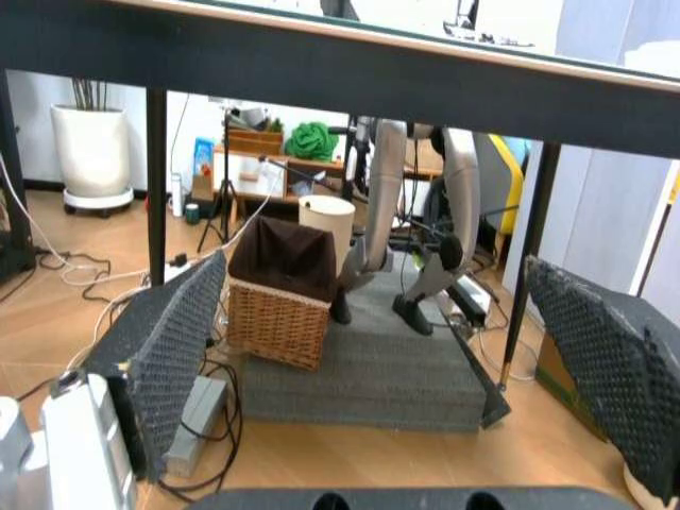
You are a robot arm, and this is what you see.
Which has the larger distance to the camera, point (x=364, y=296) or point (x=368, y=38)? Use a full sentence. When point (x=364, y=296) and point (x=368, y=38) are compared by camera distance, the farther is point (x=364, y=296).
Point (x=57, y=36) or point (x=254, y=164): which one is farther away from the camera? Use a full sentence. In terms of distance to the camera, between point (x=57, y=36) and point (x=254, y=164) the larger belongs to point (x=254, y=164).
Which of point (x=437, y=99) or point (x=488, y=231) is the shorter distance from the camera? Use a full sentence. Of point (x=437, y=99) and point (x=488, y=231), nearest the camera position is point (x=437, y=99).
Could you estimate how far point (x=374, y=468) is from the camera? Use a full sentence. The camera depth at point (x=374, y=468) is 96.9 centimeters.
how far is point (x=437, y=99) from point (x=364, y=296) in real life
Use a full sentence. The estimated distance from point (x=437, y=99) to point (x=364, y=296) is 127.6 centimeters.
